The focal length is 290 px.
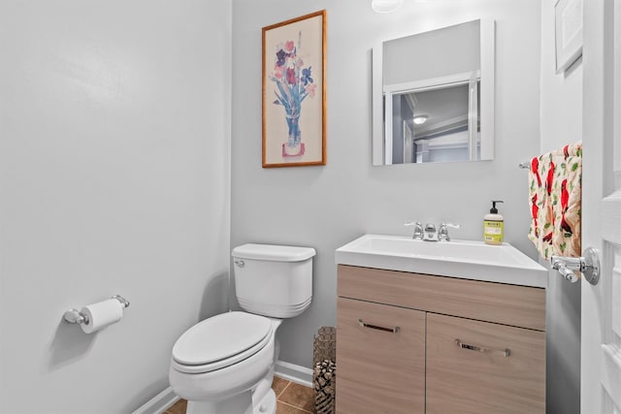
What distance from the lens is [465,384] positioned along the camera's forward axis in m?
0.93

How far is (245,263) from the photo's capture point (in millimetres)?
1543

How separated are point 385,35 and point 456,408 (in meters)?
1.64

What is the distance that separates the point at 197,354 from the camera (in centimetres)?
111

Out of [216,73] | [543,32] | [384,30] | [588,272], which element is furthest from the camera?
[216,73]

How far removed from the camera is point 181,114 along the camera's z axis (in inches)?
60.9

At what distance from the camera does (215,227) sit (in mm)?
1790

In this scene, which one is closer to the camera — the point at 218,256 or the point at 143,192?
the point at 143,192

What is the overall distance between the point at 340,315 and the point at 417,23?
142 centimetres

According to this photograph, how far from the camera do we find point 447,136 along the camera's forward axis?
1.36 meters

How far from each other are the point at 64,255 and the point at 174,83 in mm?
958

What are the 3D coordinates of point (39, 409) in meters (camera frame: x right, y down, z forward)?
(-0.95, 0.71, 1.00)

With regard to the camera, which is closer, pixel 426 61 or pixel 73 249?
pixel 73 249

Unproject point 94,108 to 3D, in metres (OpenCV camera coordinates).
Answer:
(-0.88, -0.40, 1.16)

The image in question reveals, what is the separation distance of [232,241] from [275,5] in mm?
1503

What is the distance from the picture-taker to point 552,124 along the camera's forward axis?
3.59 ft

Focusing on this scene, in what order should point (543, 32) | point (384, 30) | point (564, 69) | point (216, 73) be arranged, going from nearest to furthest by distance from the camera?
point (564, 69), point (543, 32), point (384, 30), point (216, 73)

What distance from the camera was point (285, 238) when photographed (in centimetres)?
172

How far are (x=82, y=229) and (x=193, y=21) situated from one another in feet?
4.10

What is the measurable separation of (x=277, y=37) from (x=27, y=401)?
6.56 feet

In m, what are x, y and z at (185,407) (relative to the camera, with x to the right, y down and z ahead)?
(-0.64, 1.03, 1.46)

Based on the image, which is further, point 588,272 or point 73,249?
point 73,249

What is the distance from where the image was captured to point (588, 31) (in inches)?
21.3
